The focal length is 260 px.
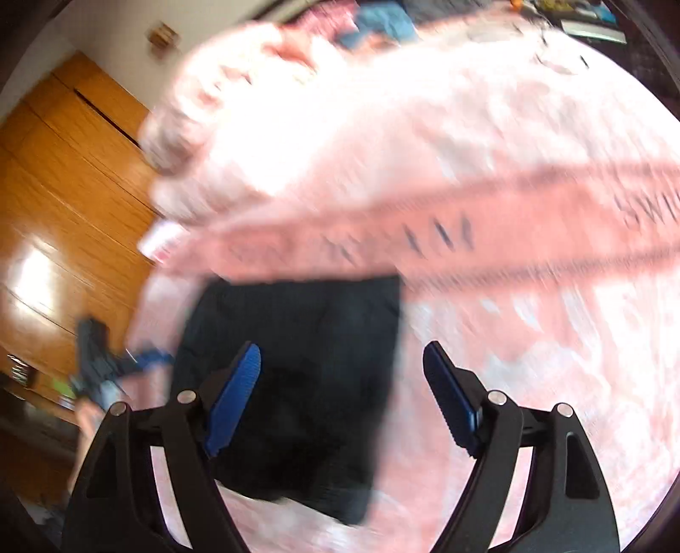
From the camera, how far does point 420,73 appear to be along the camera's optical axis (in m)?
0.464

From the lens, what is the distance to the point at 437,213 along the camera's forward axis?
0.265 metres

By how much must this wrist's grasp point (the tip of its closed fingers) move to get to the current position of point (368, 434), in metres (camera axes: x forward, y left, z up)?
(0.059, -0.021, -0.092)

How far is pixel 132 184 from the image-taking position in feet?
5.057

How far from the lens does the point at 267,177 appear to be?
48.7 centimetres

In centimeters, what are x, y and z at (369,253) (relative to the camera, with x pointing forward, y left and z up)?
(29.3, -3.1, 2.9)

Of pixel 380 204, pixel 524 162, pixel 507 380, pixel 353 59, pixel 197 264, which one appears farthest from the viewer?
pixel 353 59

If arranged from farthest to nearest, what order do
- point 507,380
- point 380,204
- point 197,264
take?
point 197,264
point 380,204
point 507,380

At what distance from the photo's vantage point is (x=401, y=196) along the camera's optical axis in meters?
0.308

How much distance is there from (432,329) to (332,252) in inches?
6.49

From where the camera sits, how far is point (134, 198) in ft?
5.157

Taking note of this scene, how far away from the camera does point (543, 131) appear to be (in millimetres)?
221

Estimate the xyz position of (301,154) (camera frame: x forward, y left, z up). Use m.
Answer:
(0.523, 0.088, 0.274)

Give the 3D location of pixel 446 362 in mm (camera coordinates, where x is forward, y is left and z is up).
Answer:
(94, -41, -33)

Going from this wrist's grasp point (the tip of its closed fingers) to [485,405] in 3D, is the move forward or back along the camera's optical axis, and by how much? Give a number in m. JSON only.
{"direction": "back", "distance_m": 0.061}

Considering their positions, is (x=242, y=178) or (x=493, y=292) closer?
(x=493, y=292)

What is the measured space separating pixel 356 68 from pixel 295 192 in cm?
69.4

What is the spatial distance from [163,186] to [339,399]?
83.5 centimetres

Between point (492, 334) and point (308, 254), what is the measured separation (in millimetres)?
252

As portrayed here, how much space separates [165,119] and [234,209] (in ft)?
0.951

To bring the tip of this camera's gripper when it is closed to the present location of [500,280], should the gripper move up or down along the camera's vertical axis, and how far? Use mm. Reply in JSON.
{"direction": "up", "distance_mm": 36}

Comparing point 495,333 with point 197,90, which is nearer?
point 495,333

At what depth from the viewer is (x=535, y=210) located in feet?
0.648

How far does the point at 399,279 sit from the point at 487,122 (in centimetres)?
27.3

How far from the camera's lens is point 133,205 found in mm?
1565

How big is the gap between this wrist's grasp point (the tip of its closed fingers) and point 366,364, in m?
0.097

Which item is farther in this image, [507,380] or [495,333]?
[495,333]
